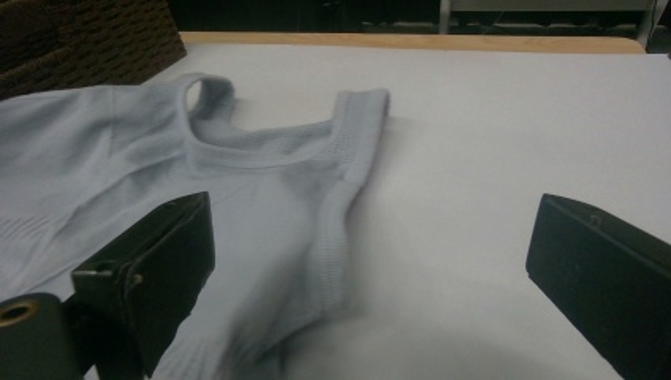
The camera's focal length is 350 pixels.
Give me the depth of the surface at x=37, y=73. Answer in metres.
0.344 m
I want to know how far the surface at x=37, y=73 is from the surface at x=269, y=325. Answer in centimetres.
36.9 cm
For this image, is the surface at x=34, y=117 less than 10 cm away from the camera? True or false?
false
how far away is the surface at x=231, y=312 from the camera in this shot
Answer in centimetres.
16.8 cm
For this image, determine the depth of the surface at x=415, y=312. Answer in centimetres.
17.4 cm
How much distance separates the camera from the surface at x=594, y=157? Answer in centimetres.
23.3 cm
